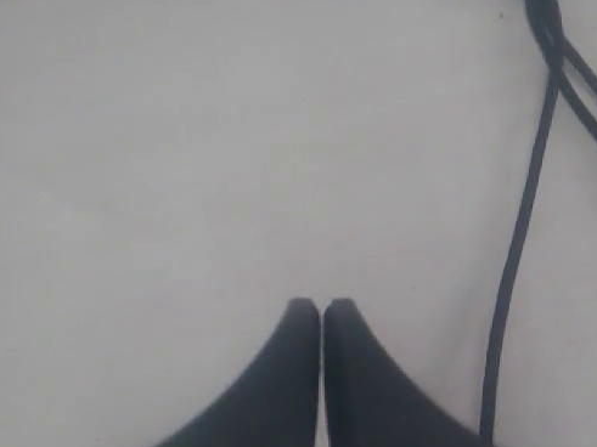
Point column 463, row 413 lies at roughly 12 inches from the camera.
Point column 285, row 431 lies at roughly 3 inches from the camera.
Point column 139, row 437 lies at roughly 13 inches from the camera.
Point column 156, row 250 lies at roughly 15 inches from the camera.
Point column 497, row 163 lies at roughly 14 inches from the camera.
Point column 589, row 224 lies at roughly 13 inches from the camera.
